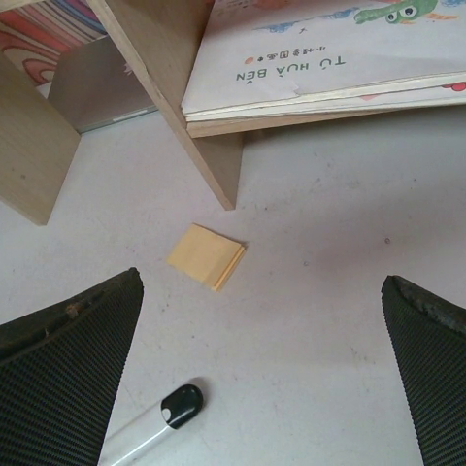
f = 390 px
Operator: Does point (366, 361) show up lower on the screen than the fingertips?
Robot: yes
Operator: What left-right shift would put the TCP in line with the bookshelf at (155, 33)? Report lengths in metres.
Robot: 0.079 metres to the left
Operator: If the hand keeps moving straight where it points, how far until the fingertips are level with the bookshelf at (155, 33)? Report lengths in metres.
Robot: 0.203 metres
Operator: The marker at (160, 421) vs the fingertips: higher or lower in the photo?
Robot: lower
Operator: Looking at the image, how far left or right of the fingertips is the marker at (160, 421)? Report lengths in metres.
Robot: 0.084 metres to the left
